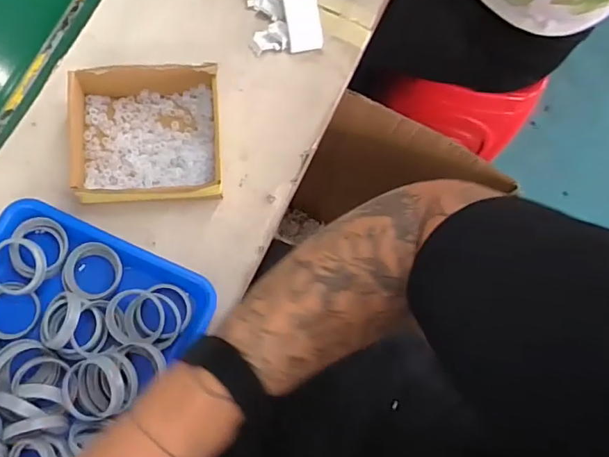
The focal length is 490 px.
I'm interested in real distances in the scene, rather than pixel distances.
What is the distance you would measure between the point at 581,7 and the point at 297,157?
482 millimetres

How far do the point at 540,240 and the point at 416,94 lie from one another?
30.85 inches

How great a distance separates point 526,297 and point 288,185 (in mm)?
314

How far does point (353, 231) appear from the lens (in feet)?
1.07

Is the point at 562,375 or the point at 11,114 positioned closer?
the point at 562,375

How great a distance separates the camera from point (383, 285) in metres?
0.32

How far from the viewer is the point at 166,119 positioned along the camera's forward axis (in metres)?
0.57

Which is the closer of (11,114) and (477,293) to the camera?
(477,293)

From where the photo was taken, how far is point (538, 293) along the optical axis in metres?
0.31

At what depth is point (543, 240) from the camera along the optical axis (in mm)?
312

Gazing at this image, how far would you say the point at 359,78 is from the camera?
1.04m

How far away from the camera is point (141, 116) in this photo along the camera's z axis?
567 millimetres

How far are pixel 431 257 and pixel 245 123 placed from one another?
296mm

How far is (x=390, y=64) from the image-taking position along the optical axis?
1.00 metres

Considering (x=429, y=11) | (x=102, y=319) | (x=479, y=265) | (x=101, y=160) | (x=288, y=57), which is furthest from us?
(x=429, y=11)

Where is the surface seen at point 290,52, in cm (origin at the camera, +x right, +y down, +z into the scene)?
(-2.1, -21.5, 63.2)

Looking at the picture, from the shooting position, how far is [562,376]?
299 mm

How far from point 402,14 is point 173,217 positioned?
24.54 inches

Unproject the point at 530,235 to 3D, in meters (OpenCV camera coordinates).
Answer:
(0.134, 0.006, 0.322)

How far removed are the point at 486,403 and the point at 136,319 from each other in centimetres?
33.5

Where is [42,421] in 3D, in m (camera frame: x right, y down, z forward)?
(-0.248, 0.183, 0.419)

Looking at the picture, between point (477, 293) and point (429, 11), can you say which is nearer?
point (477, 293)

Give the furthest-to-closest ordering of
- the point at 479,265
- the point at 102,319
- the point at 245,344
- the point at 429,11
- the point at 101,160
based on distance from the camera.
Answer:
the point at 429,11, the point at 101,160, the point at 102,319, the point at 479,265, the point at 245,344
